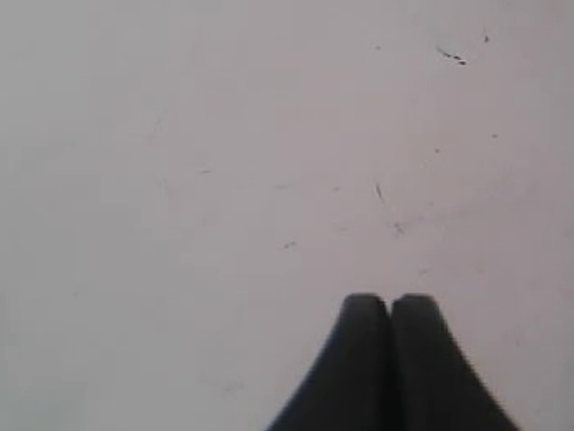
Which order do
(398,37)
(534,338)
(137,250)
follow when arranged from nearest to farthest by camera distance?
1. (534,338)
2. (137,250)
3. (398,37)

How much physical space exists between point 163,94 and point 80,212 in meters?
0.06

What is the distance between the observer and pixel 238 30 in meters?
0.35

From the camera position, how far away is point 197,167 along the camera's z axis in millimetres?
306

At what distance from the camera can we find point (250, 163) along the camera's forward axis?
0.30 m

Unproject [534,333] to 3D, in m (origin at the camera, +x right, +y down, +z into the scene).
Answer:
(0.074, 0.036, 0.245)

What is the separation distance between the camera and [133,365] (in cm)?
25.9

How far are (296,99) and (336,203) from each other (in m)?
0.06

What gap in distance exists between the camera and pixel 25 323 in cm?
27.4

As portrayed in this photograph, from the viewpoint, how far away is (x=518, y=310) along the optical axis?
25.0 centimetres

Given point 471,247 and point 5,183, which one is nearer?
point 471,247

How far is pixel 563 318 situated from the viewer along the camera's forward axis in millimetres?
245

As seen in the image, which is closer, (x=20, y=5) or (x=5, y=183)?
(x=5, y=183)

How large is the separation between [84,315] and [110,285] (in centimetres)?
1.2

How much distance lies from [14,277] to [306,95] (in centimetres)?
12.2

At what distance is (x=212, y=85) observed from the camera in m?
0.33

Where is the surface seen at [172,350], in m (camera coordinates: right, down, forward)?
(-0.034, 0.040, 0.260)

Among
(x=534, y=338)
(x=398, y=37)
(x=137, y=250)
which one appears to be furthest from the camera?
(x=398, y=37)

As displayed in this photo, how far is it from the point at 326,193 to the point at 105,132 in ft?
0.31

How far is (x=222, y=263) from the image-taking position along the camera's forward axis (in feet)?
0.91

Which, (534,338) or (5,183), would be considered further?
(5,183)

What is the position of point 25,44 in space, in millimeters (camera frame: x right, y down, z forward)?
(-112, -75, 365)

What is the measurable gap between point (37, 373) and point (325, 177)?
4.36 inches
